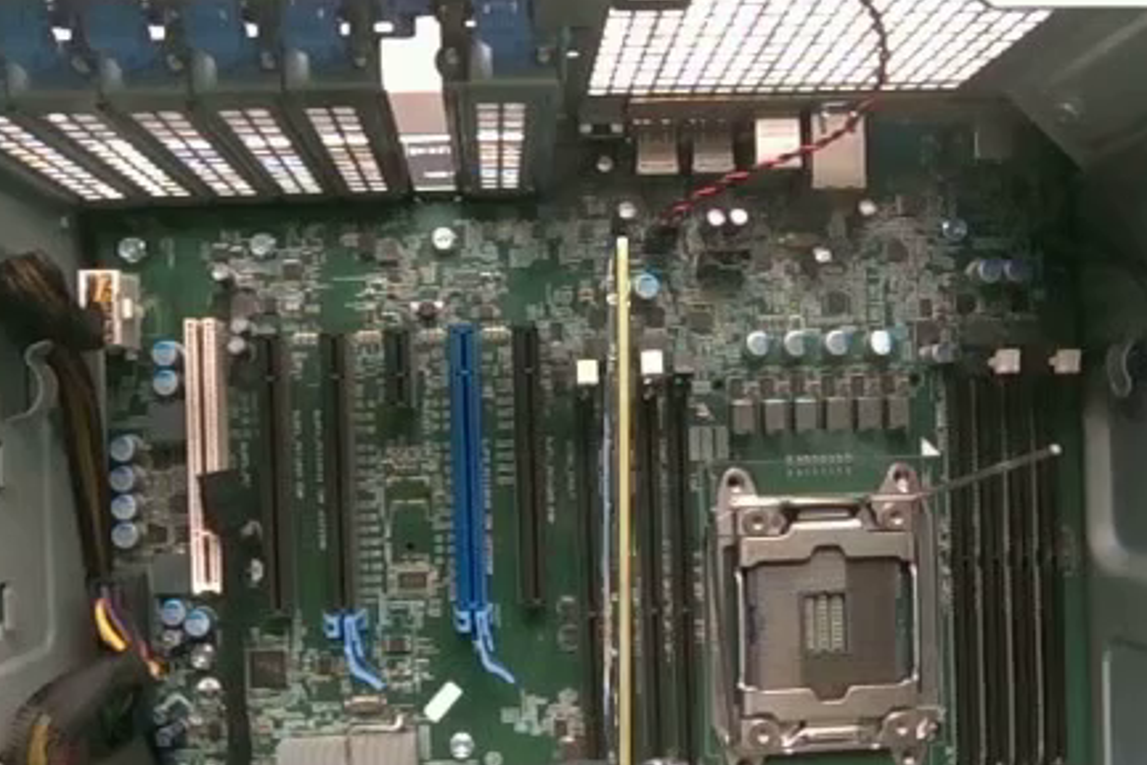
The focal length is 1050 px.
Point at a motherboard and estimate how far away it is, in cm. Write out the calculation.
Position in the image: (372, 416)
Endpoints: (126, 584), (1076, 503)
Size in the image = √((1076 − 126)² + (584 − 503)²) = 953 px
Actual size ≈ 31.2 cm
Depth = focal length × actual size / size in the image = 1050 × 31.2 / 953 = 34.4 cm
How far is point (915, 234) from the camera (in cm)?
34.8
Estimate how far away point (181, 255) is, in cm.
33.5
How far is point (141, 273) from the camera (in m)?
0.335
